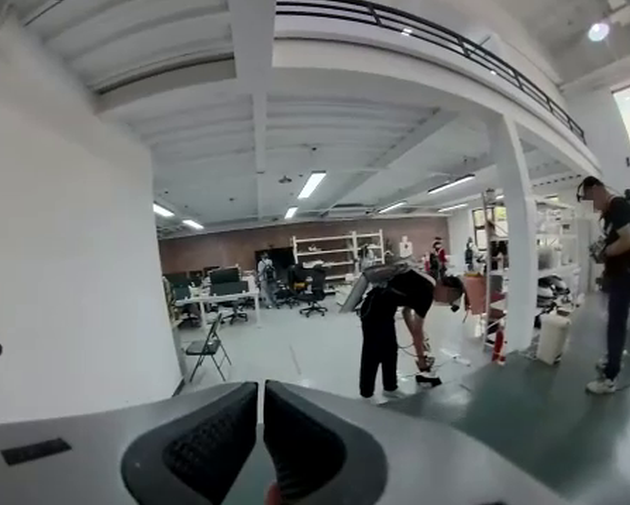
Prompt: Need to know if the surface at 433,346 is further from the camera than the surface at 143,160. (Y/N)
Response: Y

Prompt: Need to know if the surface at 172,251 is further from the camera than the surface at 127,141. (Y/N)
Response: Y

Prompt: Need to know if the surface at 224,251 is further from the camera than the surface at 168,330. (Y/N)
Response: Y

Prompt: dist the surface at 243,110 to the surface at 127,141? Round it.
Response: 1.2 m

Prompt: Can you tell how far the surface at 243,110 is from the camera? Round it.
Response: 1.9 m

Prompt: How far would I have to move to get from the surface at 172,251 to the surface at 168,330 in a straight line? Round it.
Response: 3.1 m

